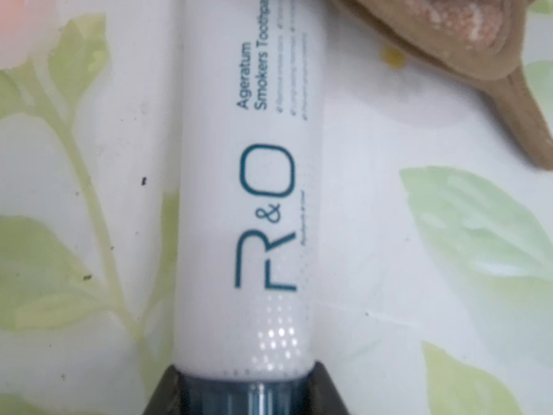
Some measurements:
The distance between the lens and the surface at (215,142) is 94mm.
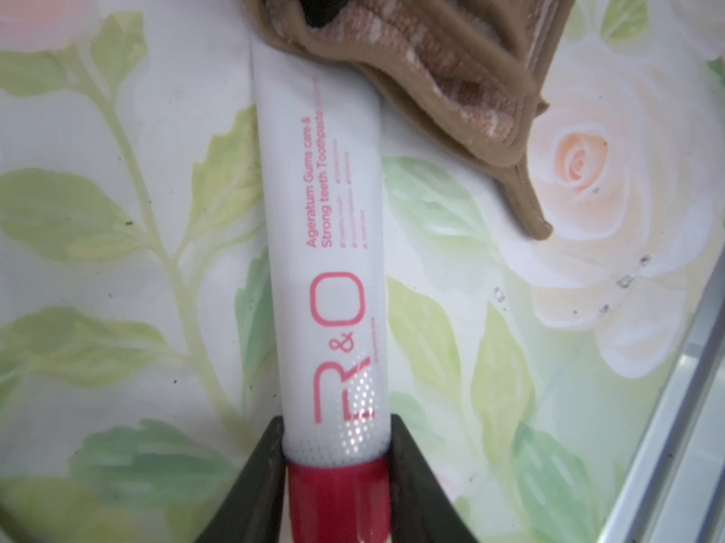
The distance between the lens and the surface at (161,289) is 93mm.
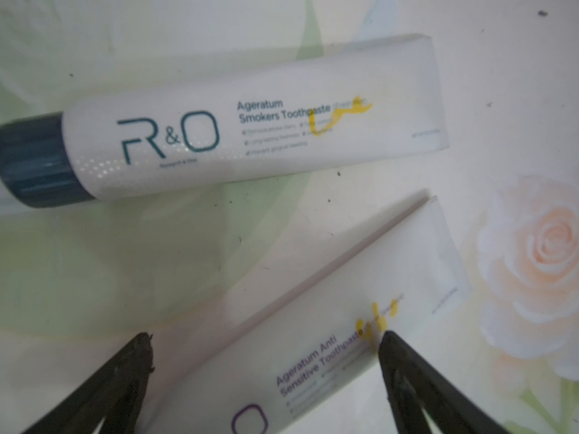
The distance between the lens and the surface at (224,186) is 100mm.
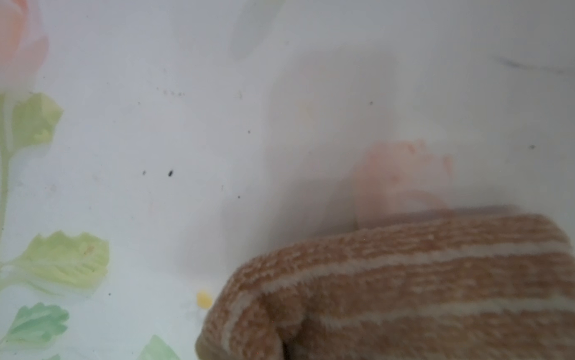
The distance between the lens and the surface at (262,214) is 105mm.
